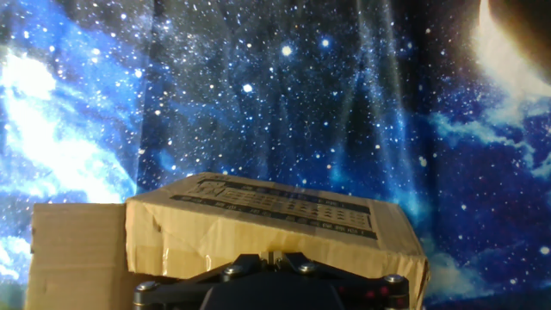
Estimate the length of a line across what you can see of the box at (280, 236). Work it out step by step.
Real size: about 20.0 cm
Edge pixels: (126, 217), (424, 255)
Size in pixels = sqrt((424 - 126)^2 + (255 - 217)^2) = 300 px
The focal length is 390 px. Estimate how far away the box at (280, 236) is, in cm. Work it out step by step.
Depth = focal length * real size / size in pixels = 390 * 20.0 / 300 = 26.0 cm
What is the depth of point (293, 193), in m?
0.355
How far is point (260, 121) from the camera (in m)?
0.387
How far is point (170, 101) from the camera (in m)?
0.400
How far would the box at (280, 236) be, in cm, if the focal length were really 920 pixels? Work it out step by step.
Depth = focal length * real size / size in pixels = 920 * 20.0 / 300 = 61.3 cm
